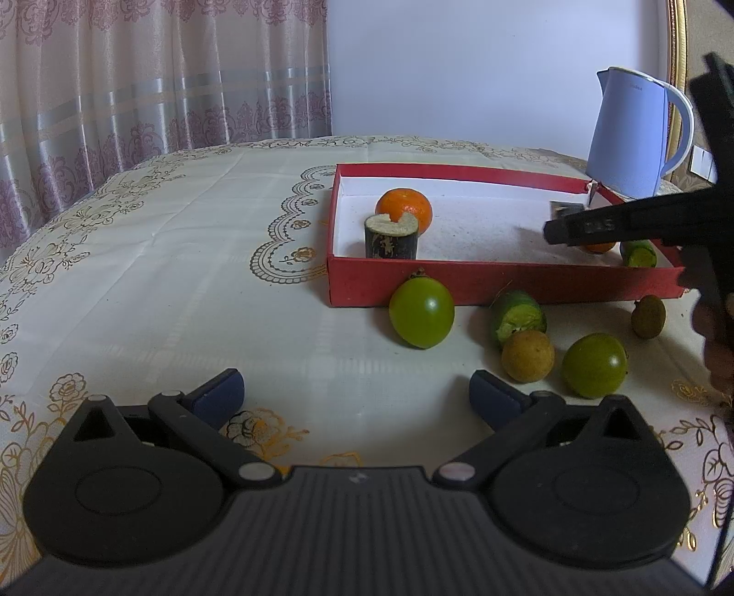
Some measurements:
(1) Guess how far the surface at column 505, row 202 is from the lens. Measure in millimetres. Number only.
Solution: 329
(2) From this vantage point, how far off is the surface at column 126, row 357, in millimetres? Number only.
Solution: 159
(3) Range to the surface at column 413, row 101, in millimetres? Number only.
Solution: 1057
(4) depth from camera for the surface at column 81, row 370
Measure in millimetres. Number only.
Solution: 147
